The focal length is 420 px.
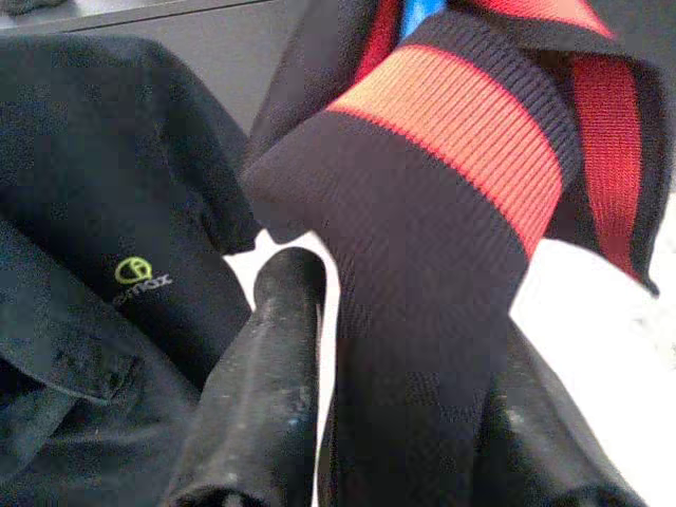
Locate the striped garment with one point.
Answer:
(444, 211)

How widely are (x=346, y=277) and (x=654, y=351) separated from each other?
88.6 centimetres

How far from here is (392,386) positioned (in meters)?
0.056

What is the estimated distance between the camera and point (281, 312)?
0.069m

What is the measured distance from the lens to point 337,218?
0.199 ft

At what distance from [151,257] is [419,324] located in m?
0.330

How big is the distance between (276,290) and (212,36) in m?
0.619

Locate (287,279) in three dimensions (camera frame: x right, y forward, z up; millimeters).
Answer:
(-9, 79, -4)

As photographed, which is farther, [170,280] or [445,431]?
[170,280]

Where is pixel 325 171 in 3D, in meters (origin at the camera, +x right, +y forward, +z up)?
(-0.002, 0.062, 0.012)

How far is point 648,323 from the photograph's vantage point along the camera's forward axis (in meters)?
0.757

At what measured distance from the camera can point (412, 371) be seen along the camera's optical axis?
0.055 metres

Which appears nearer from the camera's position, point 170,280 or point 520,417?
point 520,417

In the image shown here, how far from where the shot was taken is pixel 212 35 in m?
0.585

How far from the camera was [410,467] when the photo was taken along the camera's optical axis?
5.7 centimetres

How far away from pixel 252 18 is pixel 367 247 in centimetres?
60.6

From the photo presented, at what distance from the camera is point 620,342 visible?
2.458 feet
